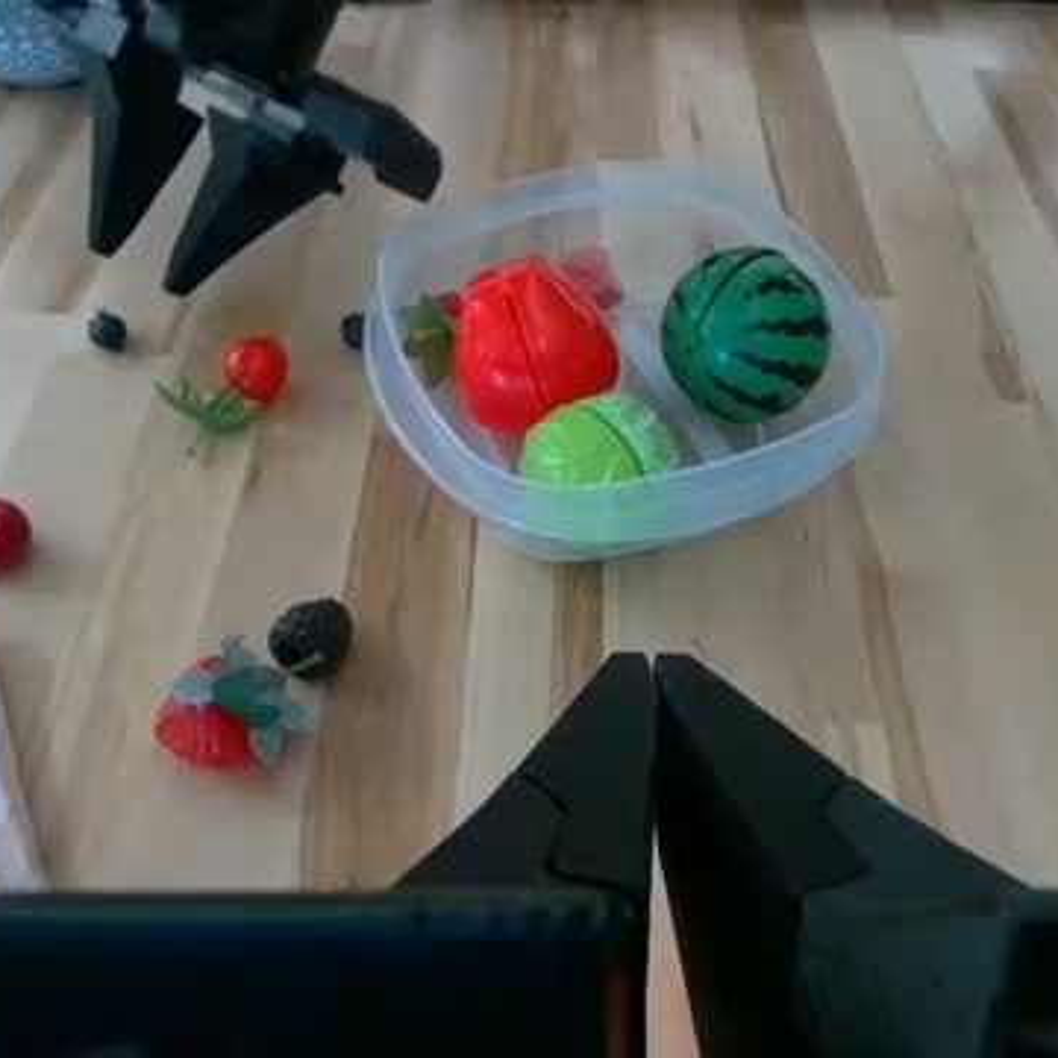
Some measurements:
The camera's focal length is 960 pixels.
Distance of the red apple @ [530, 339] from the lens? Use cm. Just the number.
32.8

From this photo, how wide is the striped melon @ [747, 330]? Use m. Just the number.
0.056

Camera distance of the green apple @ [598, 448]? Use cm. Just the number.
30.1

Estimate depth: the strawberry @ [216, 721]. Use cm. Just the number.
27.4

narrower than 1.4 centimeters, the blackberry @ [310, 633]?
no

